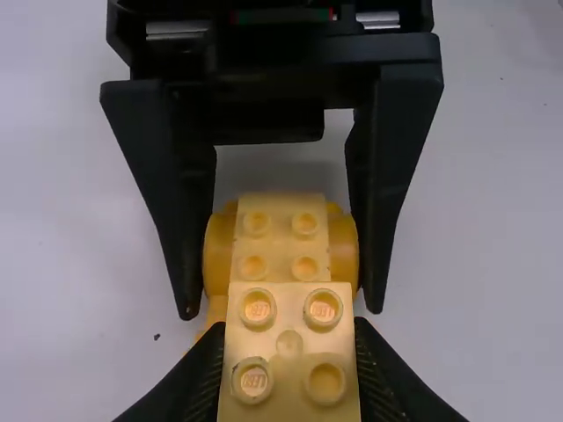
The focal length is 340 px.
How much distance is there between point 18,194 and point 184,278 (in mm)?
114

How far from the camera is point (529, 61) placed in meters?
0.234

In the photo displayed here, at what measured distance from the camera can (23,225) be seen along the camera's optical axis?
0.515ft

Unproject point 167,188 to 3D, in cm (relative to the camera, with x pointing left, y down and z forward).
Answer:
(3.8, -0.8, 10.6)

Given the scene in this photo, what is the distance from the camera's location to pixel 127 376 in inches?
4.93

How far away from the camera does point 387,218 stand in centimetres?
10.8

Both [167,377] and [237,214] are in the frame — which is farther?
[237,214]

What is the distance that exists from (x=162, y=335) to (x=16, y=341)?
2.17 inches

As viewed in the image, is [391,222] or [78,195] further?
[78,195]

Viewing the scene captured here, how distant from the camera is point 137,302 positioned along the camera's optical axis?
0.458ft

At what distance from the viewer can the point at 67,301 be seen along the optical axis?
0.456ft

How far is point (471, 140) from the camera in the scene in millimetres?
193

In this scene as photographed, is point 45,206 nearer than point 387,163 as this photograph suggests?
No

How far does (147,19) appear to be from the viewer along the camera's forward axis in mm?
106

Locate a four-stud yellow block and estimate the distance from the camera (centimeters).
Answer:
[288,342], 8.2 centimeters

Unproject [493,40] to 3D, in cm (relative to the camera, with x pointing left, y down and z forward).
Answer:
(-14.9, -12.7, 24.8)

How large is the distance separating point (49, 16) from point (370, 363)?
1.020ft

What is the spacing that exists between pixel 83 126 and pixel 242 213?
0.441 feet
